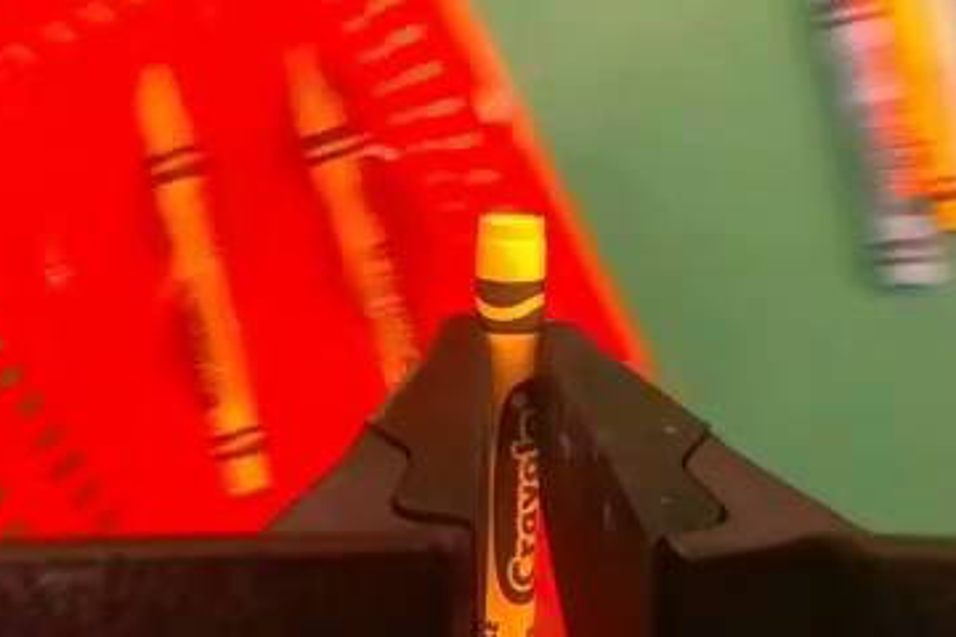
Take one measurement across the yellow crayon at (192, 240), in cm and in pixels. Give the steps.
Physical size ≈ 9.4 cm
Opposite edges: (154, 68), (249, 493)
Size in the image = √((249 − 154)² + (493 − 68)²) = 435 px
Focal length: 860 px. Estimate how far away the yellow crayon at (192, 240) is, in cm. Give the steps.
Distance = focal length × physical size ÷ size in the image = 860 × 9.4 ÷ 435 = 18.6 cm
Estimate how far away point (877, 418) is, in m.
0.22
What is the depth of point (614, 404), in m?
0.08
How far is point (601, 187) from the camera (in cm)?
20.1
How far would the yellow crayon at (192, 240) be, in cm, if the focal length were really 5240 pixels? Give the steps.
Distance = focal length × physical size ÷ size in the image = 5240 × 9.4 ÷ 435 = 113.2 cm
